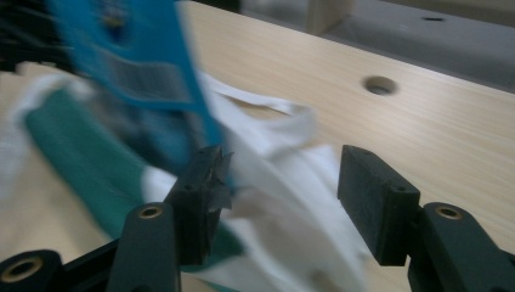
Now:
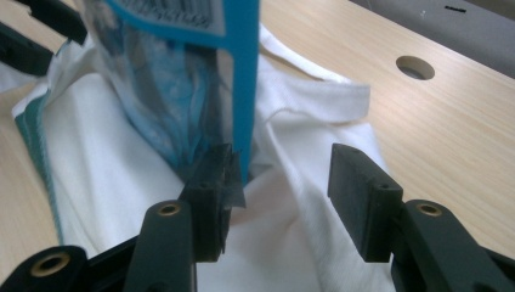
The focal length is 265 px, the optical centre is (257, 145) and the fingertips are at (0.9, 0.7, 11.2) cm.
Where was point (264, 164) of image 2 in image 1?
[245, 186]
